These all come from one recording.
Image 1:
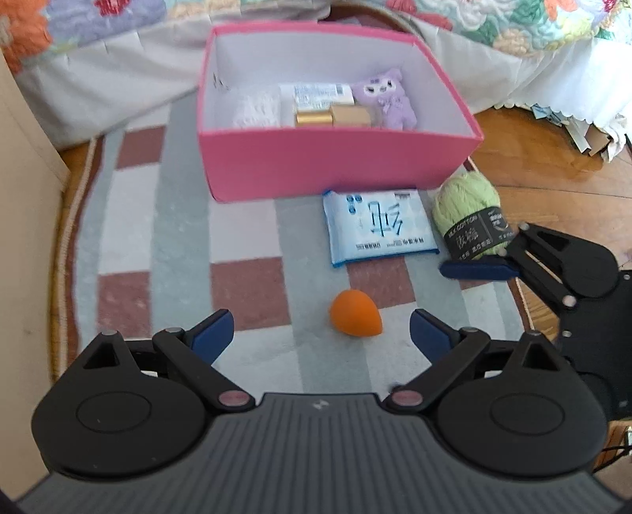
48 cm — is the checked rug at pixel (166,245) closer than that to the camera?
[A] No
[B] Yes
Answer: [B]
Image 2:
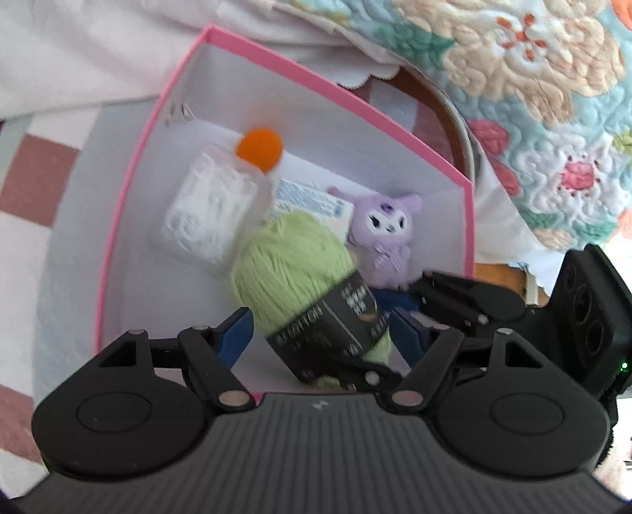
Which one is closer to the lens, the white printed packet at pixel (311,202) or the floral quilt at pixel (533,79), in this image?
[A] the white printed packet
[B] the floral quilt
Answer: [B]
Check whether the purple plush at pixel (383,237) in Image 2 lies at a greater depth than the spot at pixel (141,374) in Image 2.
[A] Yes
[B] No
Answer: [A]
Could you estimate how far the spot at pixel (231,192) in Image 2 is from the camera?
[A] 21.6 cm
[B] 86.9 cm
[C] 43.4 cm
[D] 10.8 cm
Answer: [A]
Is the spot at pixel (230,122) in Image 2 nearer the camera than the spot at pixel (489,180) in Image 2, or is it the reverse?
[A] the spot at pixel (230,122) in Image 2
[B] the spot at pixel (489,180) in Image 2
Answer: [A]
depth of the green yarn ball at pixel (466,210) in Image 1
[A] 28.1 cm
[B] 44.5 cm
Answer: [A]
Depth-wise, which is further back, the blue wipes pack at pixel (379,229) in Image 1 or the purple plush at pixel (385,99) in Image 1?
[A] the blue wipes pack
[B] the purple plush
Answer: [B]
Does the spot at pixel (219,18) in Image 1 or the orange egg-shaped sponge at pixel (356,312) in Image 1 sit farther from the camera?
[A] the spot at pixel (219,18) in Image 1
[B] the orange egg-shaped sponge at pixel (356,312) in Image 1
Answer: [A]
